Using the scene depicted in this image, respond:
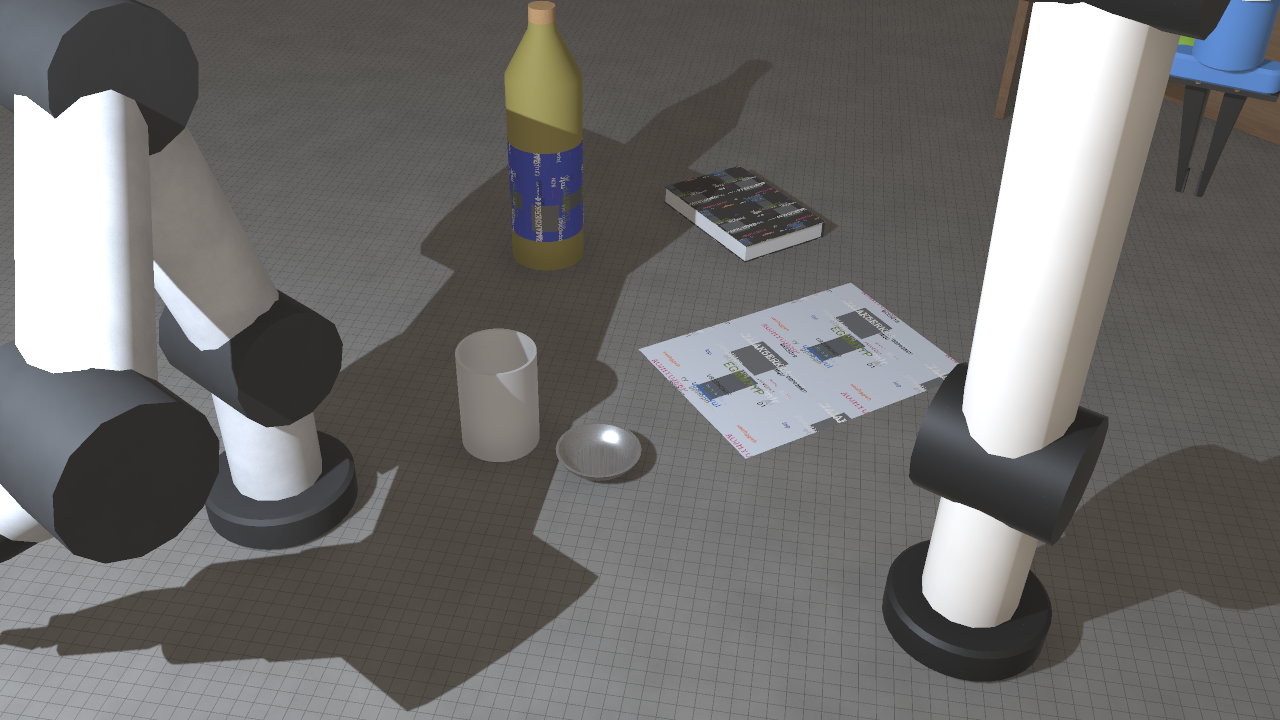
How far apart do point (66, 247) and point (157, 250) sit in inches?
5.97

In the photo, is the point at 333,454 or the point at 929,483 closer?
the point at 929,483

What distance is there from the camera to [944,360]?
1.270m

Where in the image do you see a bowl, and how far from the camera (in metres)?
[598,450], 1.127 metres

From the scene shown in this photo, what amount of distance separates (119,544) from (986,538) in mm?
592

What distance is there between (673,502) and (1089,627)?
37.3 cm

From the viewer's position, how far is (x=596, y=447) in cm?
113.0

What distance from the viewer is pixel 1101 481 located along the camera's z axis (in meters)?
1.113

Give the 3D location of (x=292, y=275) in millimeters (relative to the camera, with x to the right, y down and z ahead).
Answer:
(-416, -101, 1382)

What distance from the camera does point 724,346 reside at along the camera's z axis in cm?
128.2

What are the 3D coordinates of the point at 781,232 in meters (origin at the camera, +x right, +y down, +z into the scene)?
(0.177, -0.160, 1.447)

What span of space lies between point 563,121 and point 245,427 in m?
0.525

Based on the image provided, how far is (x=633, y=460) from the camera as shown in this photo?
1099 millimetres

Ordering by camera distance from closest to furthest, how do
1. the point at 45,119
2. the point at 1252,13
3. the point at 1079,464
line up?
1. the point at 45,119
2. the point at 1079,464
3. the point at 1252,13

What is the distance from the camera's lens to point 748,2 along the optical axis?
222.2 cm

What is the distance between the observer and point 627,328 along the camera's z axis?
1307 millimetres

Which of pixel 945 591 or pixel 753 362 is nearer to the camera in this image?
pixel 945 591

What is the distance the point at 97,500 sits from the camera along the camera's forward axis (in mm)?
638
